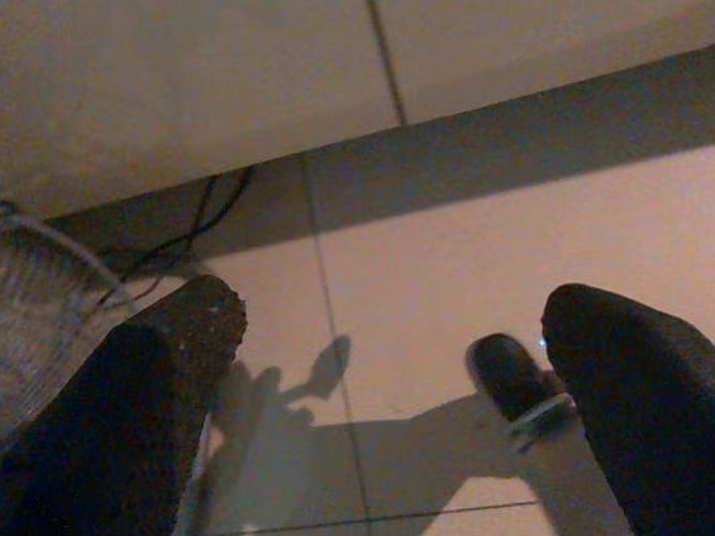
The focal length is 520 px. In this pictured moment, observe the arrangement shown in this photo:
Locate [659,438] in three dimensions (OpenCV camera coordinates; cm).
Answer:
(4.1, 2.3, 7.0)

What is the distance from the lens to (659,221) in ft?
1.962

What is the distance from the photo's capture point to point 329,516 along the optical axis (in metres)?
0.647

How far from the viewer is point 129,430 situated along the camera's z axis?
65mm

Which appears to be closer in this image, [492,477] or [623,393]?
[623,393]

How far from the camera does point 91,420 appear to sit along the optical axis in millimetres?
62

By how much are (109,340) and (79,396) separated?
10 mm

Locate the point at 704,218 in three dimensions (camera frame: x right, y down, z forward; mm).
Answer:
(393, -57, 589)

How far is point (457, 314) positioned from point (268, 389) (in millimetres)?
266

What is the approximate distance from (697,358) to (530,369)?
0.556 m

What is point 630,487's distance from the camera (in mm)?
76

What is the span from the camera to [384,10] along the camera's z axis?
398 millimetres

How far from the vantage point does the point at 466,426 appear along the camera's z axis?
616mm

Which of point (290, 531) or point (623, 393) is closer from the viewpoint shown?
point (623, 393)

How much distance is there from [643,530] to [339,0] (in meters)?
0.391

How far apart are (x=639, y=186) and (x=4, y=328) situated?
2.231 ft

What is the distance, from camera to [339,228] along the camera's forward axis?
0.677 m

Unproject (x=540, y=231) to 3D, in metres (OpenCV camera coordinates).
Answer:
(0.220, -0.043, 0.624)

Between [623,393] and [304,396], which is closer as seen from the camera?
[623,393]

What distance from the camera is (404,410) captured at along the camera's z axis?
0.639 metres

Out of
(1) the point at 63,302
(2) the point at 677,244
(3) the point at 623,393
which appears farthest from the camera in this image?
(2) the point at 677,244

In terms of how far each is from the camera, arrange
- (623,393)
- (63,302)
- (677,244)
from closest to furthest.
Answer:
(623,393) → (63,302) → (677,244)

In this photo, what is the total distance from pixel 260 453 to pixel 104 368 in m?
0.656
